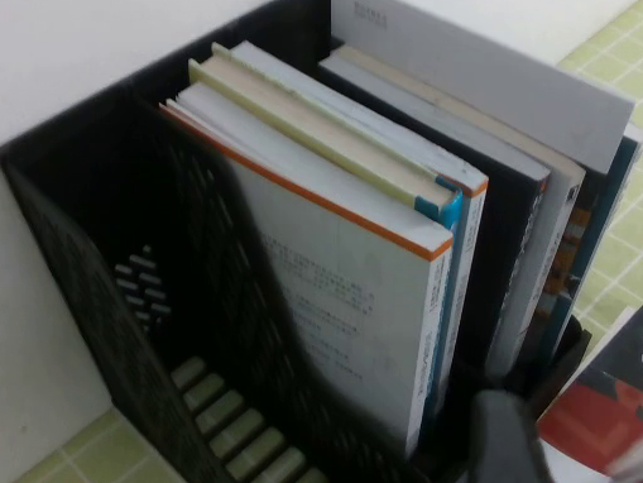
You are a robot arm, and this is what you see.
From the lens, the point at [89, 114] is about 45.1cm away.
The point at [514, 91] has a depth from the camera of 43.2cm.
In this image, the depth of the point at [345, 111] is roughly 42.6cm.
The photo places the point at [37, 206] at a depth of 41.9cm.
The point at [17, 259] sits 47.8cm from the camera.
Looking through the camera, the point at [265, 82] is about 44.2cm away.
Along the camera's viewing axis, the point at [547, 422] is 54.1cm out.
